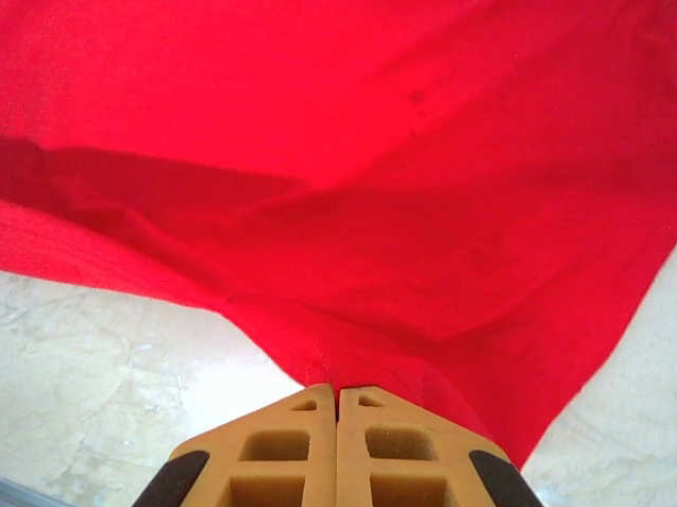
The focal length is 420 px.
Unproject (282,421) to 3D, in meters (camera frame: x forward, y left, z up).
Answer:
(0.073, 0.010, -0.029)

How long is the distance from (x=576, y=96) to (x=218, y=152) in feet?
0.775

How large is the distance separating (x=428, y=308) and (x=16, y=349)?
0.348m

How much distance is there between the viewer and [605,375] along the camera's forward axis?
24.4 centimetres

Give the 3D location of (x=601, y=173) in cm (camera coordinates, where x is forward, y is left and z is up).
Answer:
(24.4, -15.4, 4.7)

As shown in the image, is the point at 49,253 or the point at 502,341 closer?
the point at 502,341

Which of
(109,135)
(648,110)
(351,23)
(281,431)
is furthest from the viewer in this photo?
(109,135)

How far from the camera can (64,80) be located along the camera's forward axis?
34.4 cm

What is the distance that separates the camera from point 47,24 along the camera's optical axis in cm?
35.1

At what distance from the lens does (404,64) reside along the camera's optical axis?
0.269m

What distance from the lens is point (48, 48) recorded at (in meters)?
0.350

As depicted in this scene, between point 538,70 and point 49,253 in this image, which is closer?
point 538,70

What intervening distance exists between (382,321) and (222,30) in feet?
0.789

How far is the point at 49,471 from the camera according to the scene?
13.50 inches

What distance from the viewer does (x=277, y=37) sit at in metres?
0.294

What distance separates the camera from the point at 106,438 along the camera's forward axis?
33.0 centimetres

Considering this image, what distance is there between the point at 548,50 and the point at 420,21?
8.1 centimetres

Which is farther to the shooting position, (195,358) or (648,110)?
(195,358)

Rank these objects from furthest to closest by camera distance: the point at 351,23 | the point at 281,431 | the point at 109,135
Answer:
the point at 109,135 → the point at 351,23 → the point at 281,431

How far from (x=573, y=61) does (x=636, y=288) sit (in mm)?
138

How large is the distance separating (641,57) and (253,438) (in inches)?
11.40

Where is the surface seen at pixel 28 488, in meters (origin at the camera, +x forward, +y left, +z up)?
(0.348, 0.260, -0.196)

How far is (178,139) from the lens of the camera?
31.2 cm
